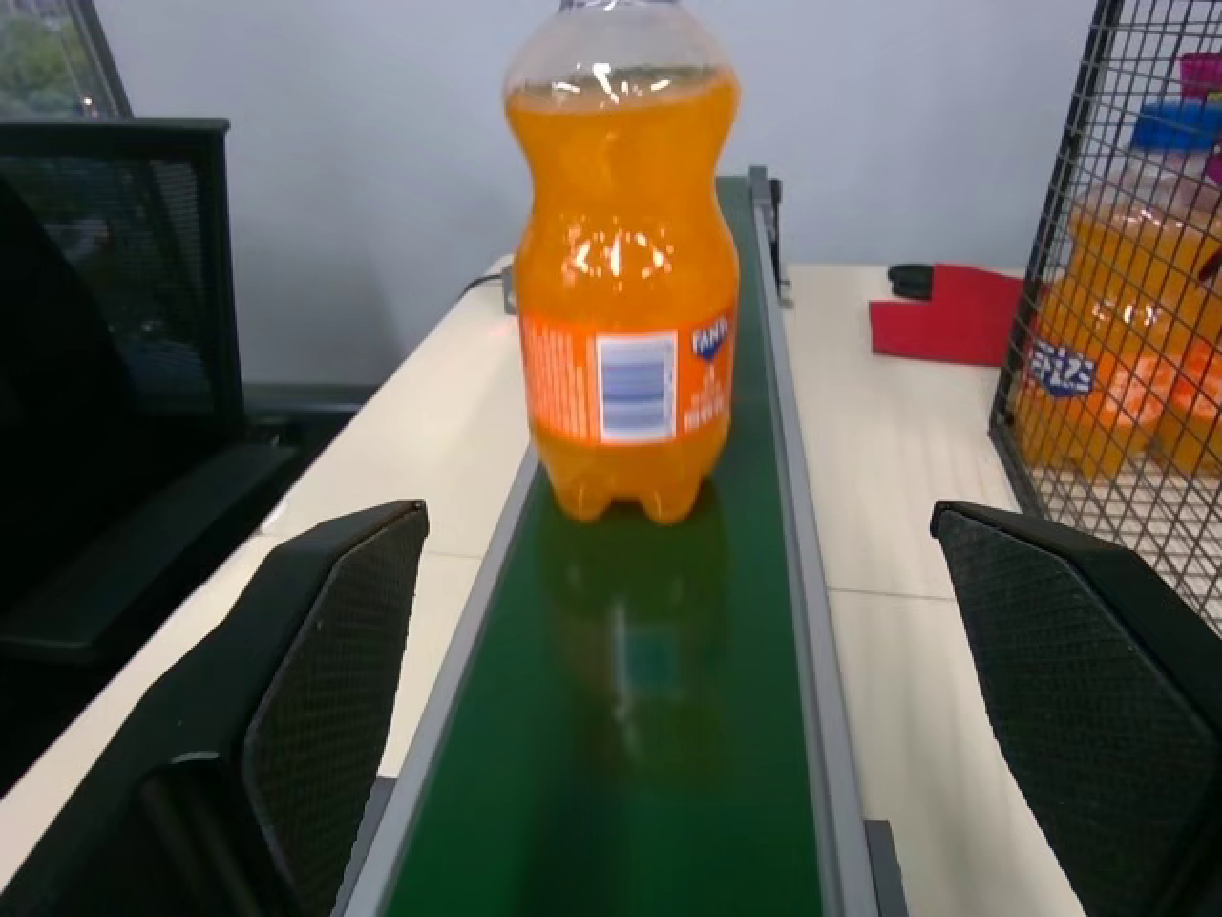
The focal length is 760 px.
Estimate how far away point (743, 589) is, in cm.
19.3
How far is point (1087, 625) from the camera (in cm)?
7.0
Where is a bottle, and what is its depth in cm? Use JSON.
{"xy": [621, 94], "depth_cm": 18.0}
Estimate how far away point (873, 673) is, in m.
0.26
